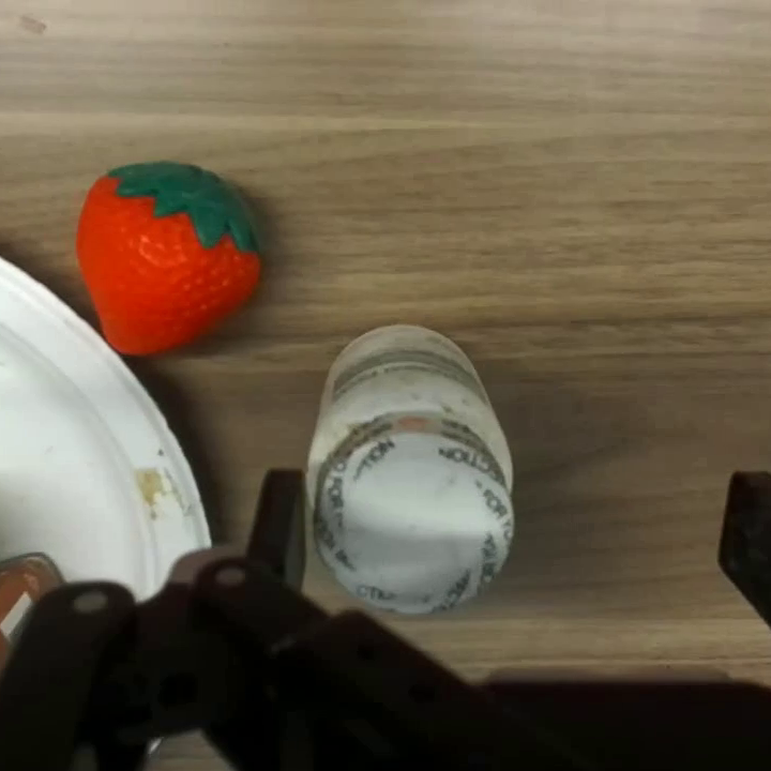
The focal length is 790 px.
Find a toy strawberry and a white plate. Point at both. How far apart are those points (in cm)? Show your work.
Toy strawberry: pixel (167, 256), depth ≈ 18.0 cm
White plate: pixel (0, 331), depth ≈ 21.4 cm
Gap across the image ≈ 5.6 cm
Depth gap = 21.4 - 18.0 = 3.4 cm
Total distance = √(gap across the image² + depth gap²) = √(5.6² + 3.4²) = 6.6 cm
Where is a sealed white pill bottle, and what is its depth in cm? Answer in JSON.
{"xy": [412, 470], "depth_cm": 15.1}
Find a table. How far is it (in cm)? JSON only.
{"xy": [750, 245], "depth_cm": 22.1}
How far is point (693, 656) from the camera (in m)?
0.26
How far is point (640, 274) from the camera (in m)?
0.22
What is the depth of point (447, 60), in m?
0.21
